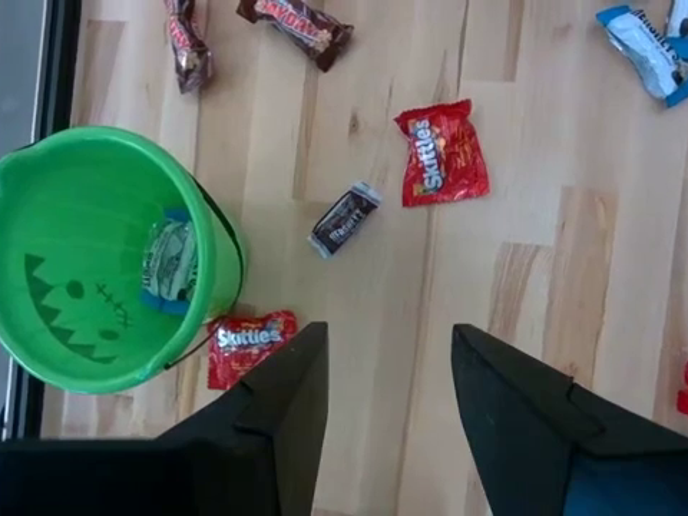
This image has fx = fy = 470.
I need the small red packet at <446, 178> at the green bucket at <89, 187>. Do I move it left or right in the picture?
1: left
2: right
=> 1
would the gripper's fingertips end up short of the small dark sweet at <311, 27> after going 160 mm forward?
1: No
2: Yes
=> 2
Would moving right or moving left take the gripper toward the small dark sweet?
1: left
2: right
=> 1
So if the arm pushes the gripper 500 mm forward, do the fingertips end up past the green bucket at <89, 187> or not?
1: Yes
2: No
=> 1
In the image, to move the small dark sweet to the small red packet, is the direction down or up?
1: up
2: down
=> 2
in the picture, is the green bucket at <89, 187> down or up relative to the small dark sweet?
1: up
2: down
=> 2
